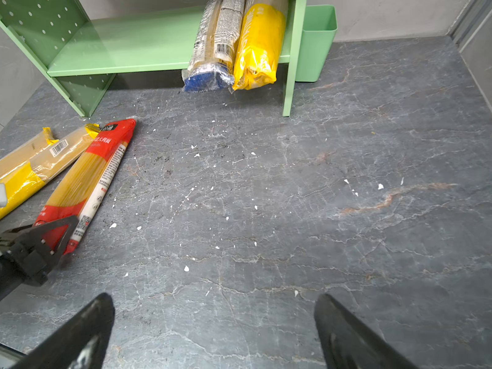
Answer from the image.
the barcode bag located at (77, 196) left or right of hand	Left
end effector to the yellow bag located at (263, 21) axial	30.5 centimeters
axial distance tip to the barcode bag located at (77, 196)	25.9 centimeters
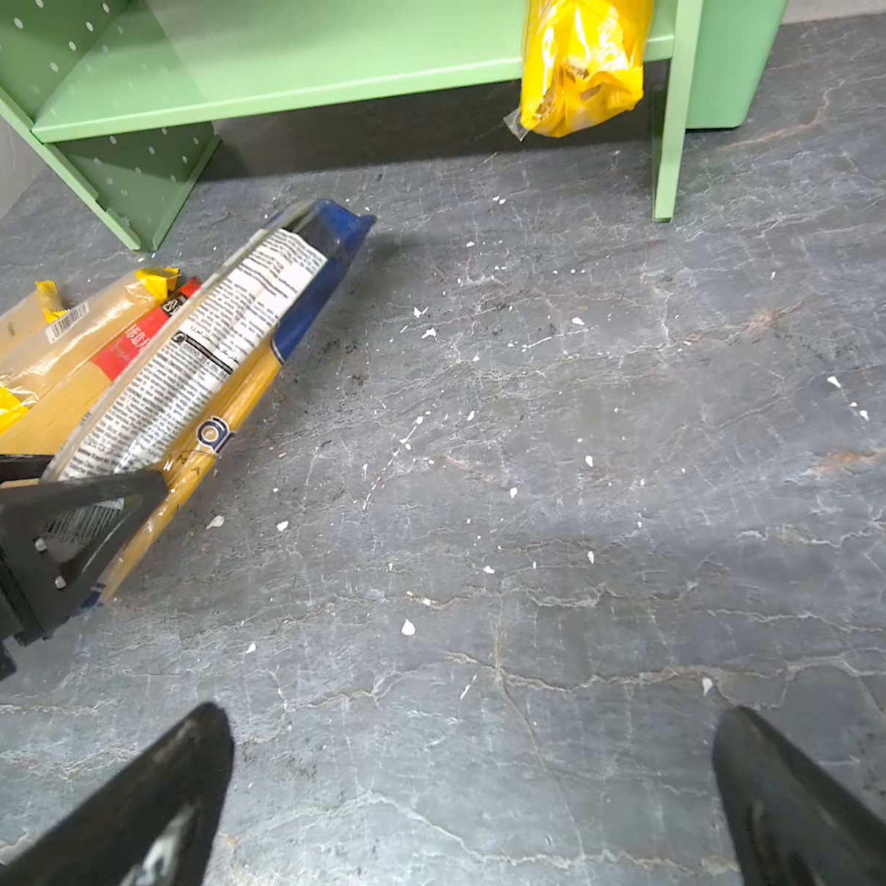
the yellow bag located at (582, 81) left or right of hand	Right
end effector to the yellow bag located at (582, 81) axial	21.6 centimeters
